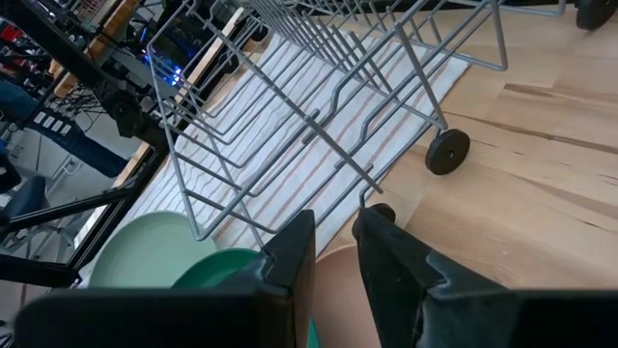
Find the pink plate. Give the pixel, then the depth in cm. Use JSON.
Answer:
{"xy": [338, 290], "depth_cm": 31.3}

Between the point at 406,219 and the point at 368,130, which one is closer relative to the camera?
the point at 406,219

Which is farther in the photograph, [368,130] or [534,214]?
[368,130]

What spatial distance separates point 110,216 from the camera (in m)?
0.728

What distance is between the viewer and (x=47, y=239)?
3.041 m

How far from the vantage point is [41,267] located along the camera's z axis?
2.177 ft

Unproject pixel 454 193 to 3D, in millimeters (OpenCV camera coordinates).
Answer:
(135, 16, 293)

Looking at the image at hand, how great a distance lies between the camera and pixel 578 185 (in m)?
0.238

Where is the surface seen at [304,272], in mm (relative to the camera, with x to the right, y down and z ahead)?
(-1, 23, 76)

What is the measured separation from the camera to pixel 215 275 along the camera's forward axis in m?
0.365

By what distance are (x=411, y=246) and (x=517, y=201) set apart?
0.234 metres

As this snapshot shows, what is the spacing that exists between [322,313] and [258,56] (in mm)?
534

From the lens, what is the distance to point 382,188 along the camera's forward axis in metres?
0.340

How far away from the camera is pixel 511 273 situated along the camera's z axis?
23.8 centimetres

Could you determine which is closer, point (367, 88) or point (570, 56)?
point (570, 56)

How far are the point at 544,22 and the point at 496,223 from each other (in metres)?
0.219

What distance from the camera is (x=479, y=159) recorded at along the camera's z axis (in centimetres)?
29.3

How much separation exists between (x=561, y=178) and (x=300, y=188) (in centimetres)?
26.7
